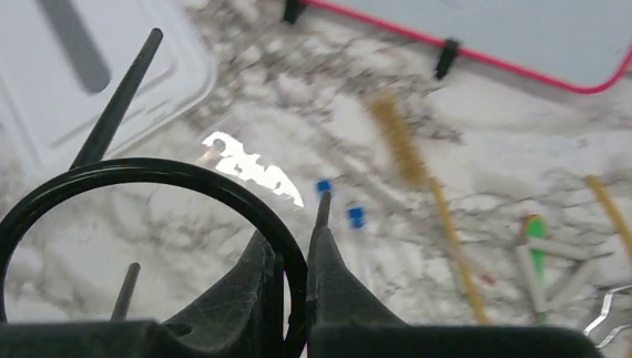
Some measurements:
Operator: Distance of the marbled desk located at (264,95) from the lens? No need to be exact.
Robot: 46 cm
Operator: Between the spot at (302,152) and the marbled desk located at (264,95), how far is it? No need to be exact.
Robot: 7 cm
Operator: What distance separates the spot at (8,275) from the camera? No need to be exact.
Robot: 46 cm
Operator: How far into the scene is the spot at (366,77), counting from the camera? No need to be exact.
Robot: 46 cm
